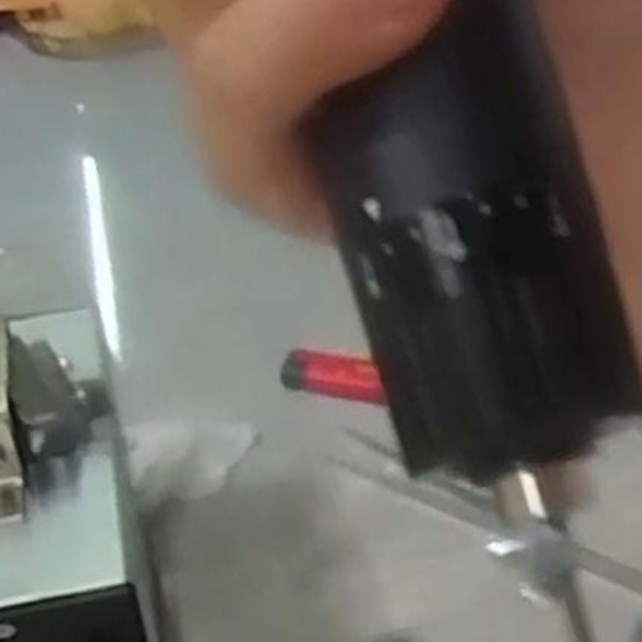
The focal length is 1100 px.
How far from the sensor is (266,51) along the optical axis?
0.14 metres

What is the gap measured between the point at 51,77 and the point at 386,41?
0.65 m

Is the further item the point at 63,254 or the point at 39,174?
the point at 39,174

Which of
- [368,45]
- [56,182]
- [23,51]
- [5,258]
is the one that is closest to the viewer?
[368,45]

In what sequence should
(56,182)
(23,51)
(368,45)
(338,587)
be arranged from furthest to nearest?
1. (23,51)
2. (56,182)
3. (338,587)
4. (368,45)

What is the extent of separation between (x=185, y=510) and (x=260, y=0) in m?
0.26

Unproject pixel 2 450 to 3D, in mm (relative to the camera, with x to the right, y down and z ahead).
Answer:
(-79, 32, 272)

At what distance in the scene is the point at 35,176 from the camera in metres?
0.65

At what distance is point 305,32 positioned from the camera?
0.14 meters

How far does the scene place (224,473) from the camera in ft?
1.29

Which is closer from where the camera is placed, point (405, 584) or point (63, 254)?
point (405, 584)

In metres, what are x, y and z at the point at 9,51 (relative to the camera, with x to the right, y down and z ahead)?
(-0.210, -0.180, 0.775)

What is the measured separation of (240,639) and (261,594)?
0.82 inches

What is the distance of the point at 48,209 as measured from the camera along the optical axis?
2.057 ft

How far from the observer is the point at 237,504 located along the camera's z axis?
0.38m

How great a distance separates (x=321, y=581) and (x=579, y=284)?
0.777 ft

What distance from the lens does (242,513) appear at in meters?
0.38

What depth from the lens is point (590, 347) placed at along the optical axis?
0.448 ft

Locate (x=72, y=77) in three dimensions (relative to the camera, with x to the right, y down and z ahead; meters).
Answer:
(-0.162, -0.158, 0.746)

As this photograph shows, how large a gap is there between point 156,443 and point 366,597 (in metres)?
0.10

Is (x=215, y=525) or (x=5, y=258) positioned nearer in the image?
(x=215, y=525)

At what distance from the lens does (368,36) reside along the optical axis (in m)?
0.14
